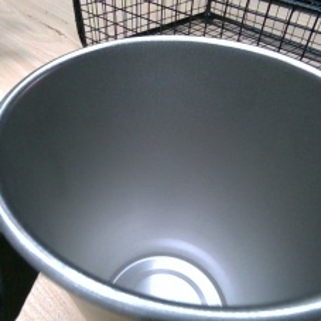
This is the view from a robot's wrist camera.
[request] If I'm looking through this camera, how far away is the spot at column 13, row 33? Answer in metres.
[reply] ~0.367m
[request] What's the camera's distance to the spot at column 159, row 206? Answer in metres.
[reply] ~0.129m
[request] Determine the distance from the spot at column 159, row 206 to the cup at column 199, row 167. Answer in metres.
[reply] ~0.025m
